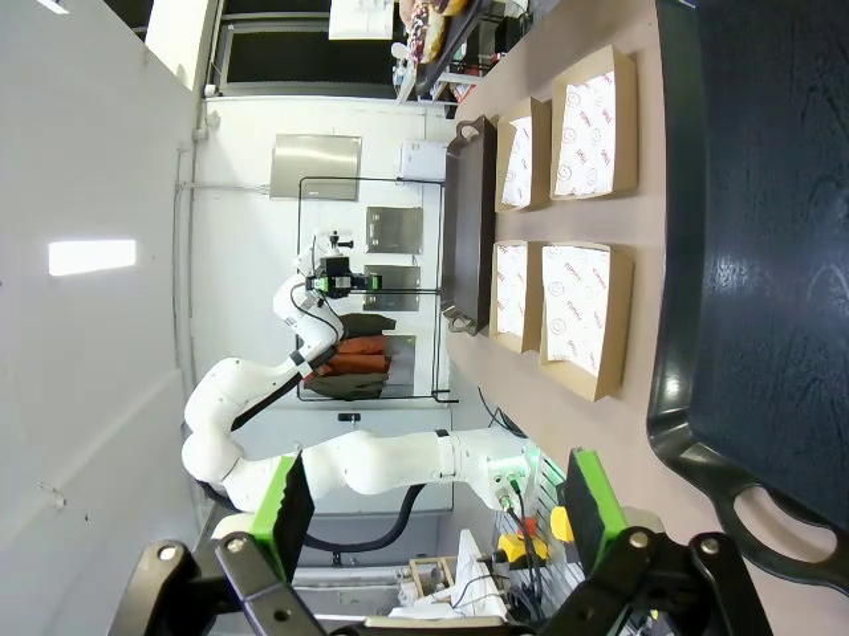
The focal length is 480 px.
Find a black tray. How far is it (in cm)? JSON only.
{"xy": [475, 272], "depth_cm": 88.7}
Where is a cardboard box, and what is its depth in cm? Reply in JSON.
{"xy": [532, 109], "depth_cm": 56.6}
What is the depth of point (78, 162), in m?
2.061
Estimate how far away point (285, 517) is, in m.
0.110
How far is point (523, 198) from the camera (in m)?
0.634
